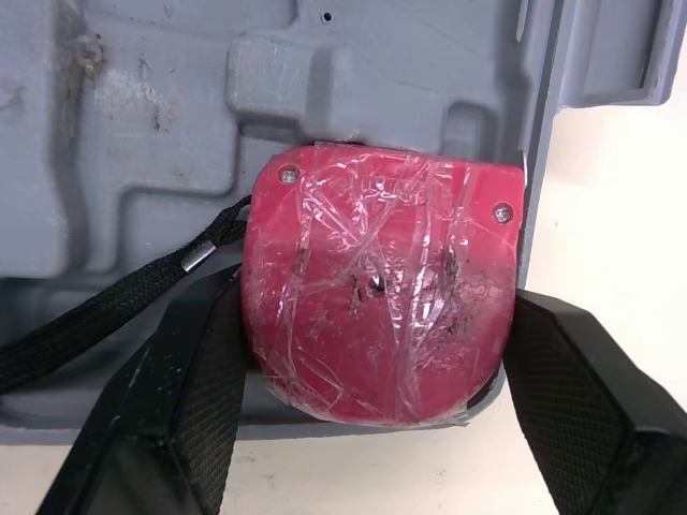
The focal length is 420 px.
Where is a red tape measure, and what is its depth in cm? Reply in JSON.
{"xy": [376, 322], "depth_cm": 8.2}
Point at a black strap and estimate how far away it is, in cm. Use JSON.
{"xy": [129, 306], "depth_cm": 8.7}
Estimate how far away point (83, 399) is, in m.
0.082
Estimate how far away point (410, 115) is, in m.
0.091
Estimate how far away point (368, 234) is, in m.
0.084
